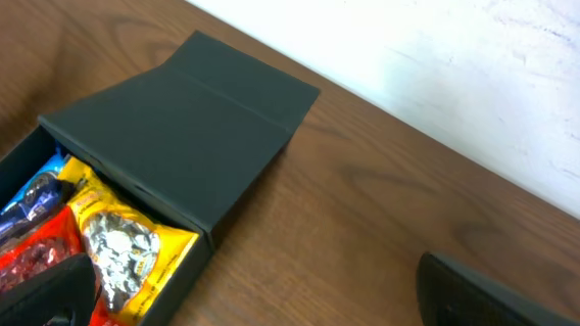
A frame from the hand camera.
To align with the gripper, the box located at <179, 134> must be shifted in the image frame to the right.
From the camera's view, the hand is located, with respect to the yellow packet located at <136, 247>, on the right.
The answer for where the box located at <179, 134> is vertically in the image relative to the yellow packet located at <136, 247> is up.
